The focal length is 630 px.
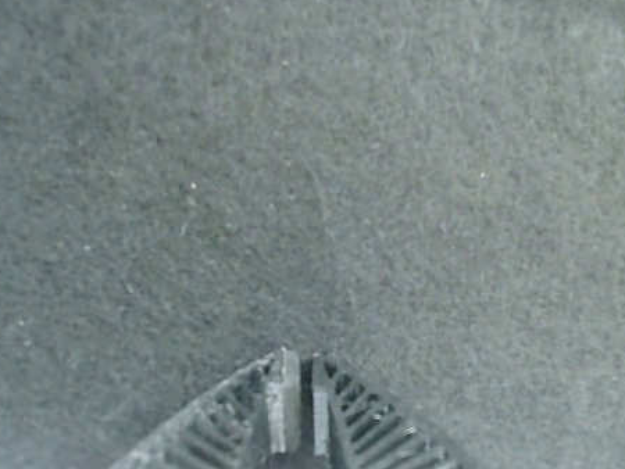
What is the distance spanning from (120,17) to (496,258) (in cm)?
9.8

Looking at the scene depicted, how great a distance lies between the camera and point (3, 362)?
0.136 meters

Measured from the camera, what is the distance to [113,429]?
0.444 ft

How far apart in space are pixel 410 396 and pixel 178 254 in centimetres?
6.0

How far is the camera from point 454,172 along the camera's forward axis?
141mm

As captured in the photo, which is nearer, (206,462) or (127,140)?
(206,462)

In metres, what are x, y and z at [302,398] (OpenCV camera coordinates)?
(-0.002, 0.036, 0.137)

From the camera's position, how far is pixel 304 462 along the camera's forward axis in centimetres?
13.7

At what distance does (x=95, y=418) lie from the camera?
135 mm

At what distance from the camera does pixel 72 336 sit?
0.136 metres

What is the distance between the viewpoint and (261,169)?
0.458 ft

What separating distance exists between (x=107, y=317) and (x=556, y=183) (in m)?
0.103

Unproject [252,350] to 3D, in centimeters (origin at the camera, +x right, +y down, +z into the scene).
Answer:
(-1.3, 2.5, 13.7)

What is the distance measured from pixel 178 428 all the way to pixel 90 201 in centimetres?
5.7

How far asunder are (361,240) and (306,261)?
0.013m

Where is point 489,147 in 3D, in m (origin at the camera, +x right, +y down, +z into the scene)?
(0.040, -0.019, 0.141)

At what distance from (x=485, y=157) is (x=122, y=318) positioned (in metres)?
0.087

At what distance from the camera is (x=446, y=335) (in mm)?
138

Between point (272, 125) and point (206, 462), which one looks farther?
point (272, 125)

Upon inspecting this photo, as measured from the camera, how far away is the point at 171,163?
0.139 metres
